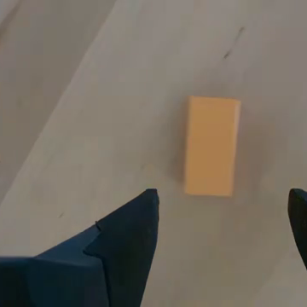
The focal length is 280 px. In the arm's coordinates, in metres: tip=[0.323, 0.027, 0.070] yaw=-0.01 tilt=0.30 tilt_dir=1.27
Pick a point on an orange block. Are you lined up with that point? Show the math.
Orange block: at (211, 146)
Where the gripper would land: (202, 180)
Gap right in the picture ≈ 0.006 m
Gap up in the picture ≈ 0.022 m
Picture right, in the arm's axes = (cos(yaw), sin(yaw)) = (cos(-0.01), sin(-0.01)) = (1.000, -0.010)
Picture up, in the arm's axes = (-sin(yaw), cos(yaw)) = (0.010, 1.000)
Move = gap right * picture right + gap up * picture up = 0.006 * (1.000, -0.010) + 0.022 * (0.010, 1.000) = (0.006, 0.022) m
Goal = tip + move = (0.323, 0.027) + (0.006, 0.022) = (0.329, 0.049) m
Distance to move = sqrt(0.006^2 + 0.022^2) = 0.023 m
Lined up (within 0.02 m)? 0.023 >= 0.02, so no
